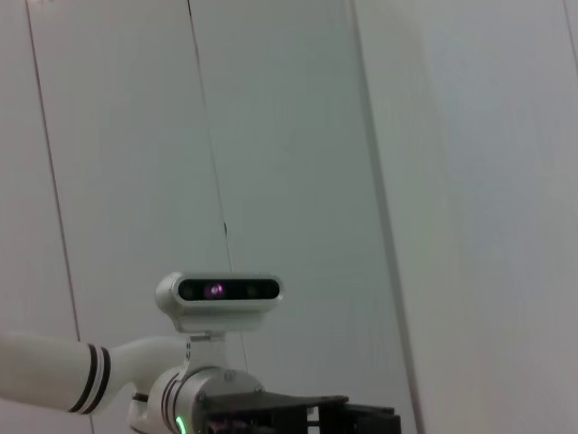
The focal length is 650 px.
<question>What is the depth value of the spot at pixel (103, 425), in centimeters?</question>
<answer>around 147.4 cm</answer>
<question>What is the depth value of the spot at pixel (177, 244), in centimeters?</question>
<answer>around 145.0 cm</answer>
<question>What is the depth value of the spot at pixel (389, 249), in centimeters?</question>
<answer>around 127.2 cm</answer>
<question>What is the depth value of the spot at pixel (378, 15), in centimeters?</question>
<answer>around 110.9 cm</answer>
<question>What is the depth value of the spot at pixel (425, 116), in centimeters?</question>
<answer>around 99.8 cm</answer>
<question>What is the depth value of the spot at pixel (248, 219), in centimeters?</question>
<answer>around 143.6 cm</answer>
